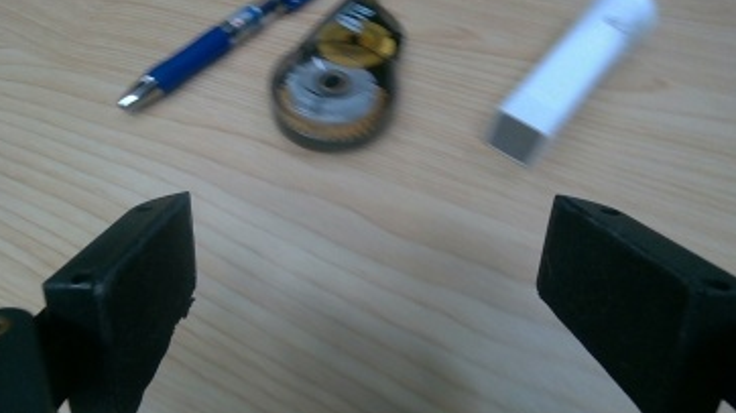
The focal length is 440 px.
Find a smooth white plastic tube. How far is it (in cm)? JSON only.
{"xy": [621, 15], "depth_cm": 17.1}
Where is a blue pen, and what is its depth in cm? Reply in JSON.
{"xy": [240, 31], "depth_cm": 19.5}
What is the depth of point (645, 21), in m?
0.175
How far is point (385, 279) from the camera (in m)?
0.139
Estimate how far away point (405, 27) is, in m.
0.207
